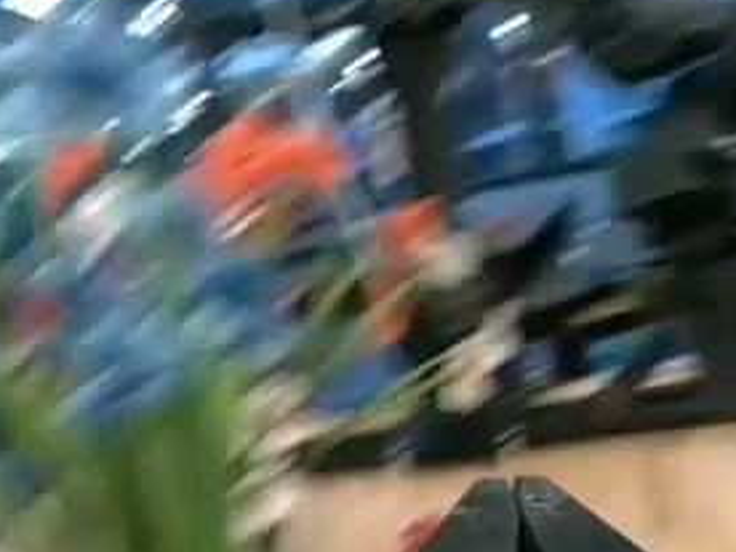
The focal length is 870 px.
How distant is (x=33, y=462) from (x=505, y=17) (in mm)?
481

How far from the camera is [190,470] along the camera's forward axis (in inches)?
9.31

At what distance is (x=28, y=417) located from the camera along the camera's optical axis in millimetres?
235

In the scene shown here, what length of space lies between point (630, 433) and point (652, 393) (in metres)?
0.051

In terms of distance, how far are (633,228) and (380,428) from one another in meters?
0.517

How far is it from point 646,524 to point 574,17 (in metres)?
0.358

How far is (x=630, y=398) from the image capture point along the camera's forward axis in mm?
785

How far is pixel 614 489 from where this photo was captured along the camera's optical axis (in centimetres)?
68.4

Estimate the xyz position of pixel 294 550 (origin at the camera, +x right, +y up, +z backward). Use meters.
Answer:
(-0.062, -0.233, -0.716)

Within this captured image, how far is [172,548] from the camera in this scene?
0.235m

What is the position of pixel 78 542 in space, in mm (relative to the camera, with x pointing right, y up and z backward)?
(-79, -73, -234)

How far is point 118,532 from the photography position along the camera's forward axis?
23.4 cm

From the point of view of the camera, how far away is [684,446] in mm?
729

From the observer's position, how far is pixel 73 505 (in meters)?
0.234

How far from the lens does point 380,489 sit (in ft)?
2.641

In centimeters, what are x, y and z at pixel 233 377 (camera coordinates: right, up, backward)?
(-3.9, -3.0, -25.7)
